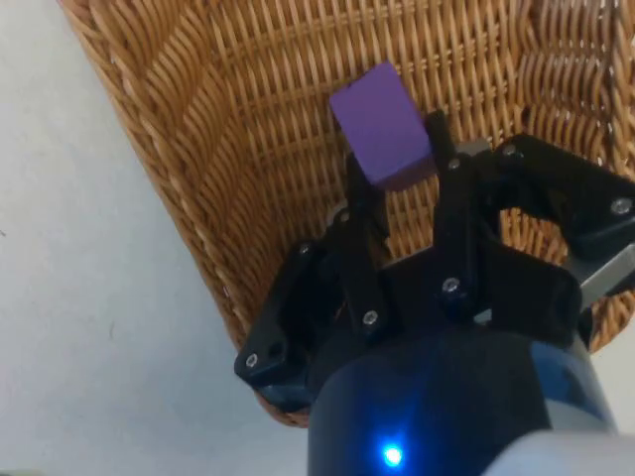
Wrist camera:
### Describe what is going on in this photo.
A black robotic gripper reaches over a woven brown basket, with a purple block at the tips of its fingers. The basket rests on a pale surface, and a bright blue light glows on the gripper's body.

### Which one is more distant from the lens: the surface at <131, 31> or the purple block at <383, 126>? Tell me briefly.
The purple block at <383, 126> is further away.

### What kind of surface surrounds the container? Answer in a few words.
A plain, pale whitish surface

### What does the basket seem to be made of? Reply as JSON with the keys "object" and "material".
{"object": "basket", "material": "woven wicker"}

### Give the 3D distance separating the surface at <371, 55> and the purple block at <383, 126>. Tell me briefly.
Somewhere around 43 mm.

